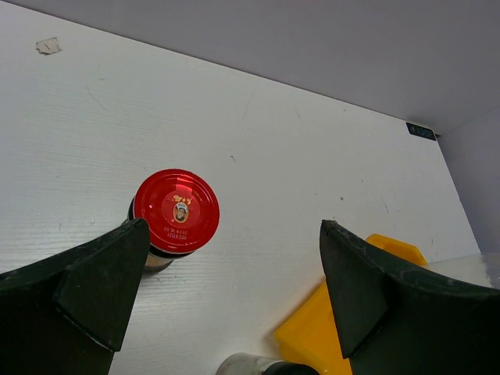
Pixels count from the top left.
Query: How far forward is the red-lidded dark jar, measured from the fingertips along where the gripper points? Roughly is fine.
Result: 6 cm from the fingertips.
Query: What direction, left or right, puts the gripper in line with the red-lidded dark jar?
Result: Left!
